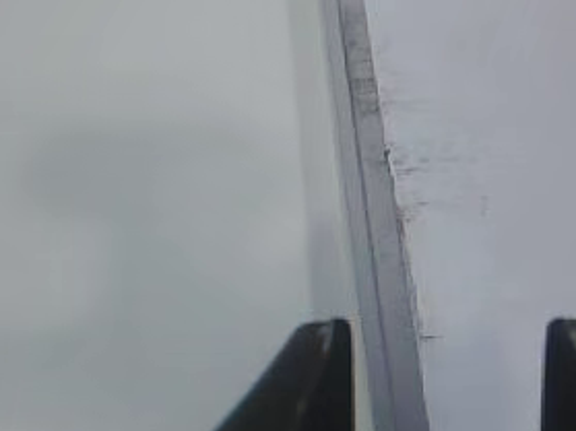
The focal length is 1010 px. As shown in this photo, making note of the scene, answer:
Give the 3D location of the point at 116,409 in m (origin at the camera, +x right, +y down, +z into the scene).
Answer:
(-0.052, 0.060, 0.336)

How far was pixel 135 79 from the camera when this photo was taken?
41.4cm

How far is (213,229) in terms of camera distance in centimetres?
36.9

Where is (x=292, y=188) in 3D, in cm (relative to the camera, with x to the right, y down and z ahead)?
(0.2, -1.0, 37.5)

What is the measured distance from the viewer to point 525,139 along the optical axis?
0.37 metres

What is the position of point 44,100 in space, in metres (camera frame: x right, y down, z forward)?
(-0.094, -0.046, 0.413)

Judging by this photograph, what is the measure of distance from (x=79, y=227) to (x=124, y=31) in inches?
3.78

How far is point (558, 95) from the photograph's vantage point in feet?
1.25

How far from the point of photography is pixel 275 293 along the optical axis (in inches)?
13.84

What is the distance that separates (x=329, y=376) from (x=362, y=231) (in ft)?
0.84

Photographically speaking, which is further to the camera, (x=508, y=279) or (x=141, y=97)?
(x=141, y=97)

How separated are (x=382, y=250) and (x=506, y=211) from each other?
0.153 feet

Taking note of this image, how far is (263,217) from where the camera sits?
1.213 feet

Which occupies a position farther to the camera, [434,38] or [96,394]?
[434,38]

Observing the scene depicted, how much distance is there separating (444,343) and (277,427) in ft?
0.81

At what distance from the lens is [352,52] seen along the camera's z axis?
0.41m

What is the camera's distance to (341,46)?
41.1 centimetres

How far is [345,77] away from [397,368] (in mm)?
127

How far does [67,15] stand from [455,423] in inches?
9.44

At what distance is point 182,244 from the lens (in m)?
0.37
